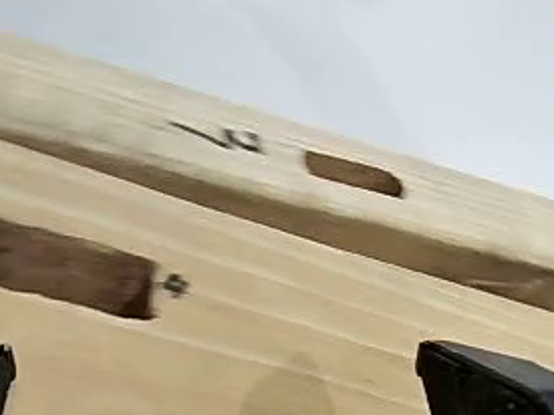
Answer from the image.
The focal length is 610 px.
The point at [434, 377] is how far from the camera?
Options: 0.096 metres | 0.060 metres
0.096 metres

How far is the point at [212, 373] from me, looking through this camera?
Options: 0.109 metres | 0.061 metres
0.109 metres

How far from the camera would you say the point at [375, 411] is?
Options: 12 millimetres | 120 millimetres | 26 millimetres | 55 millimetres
120 millimetres

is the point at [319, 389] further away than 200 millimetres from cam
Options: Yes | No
No

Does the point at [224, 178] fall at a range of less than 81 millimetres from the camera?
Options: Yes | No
No

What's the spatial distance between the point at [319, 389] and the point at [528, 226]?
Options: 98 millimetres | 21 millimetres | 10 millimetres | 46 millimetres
98 millimetres

